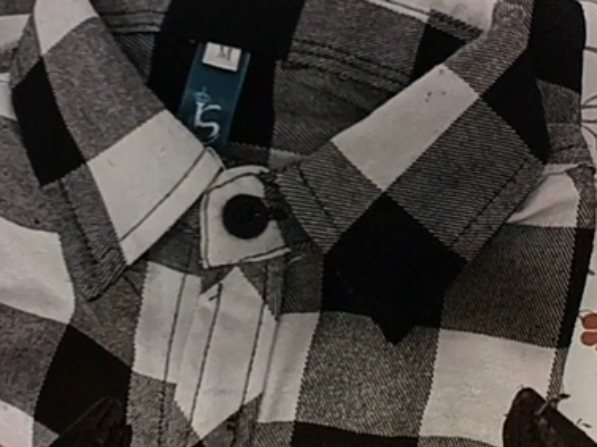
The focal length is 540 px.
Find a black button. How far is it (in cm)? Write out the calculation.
Location: (245, 214)
Edge pixels: (223, 217), (269, 217)
Size in pixels = 269 - 223 = 46 px
Actual size ≈ 1.3 cm
Distance = focal length * actual size / size in pixels = 540 * 1.3 / 46 = 15.3 cm
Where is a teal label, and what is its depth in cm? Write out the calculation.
Location: (213, 89)
Edge pixels: (186, 88), (236, 102)
Size in pixels = sqrt((236 - 186)^2 + (102 - 88)^2) = 52 px
Actual size ≈ 1.5 cm
Distance = focal length * actual size / size in pixels = 540 * 1.5 / 52 = 15.6 cm
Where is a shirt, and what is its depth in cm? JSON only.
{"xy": [318, 303], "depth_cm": 15.7}
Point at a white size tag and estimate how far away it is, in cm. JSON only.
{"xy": [219, 56], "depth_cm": 15.5}
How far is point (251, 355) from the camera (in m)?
0.146
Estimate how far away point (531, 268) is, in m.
0.148
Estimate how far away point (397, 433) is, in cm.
14.3
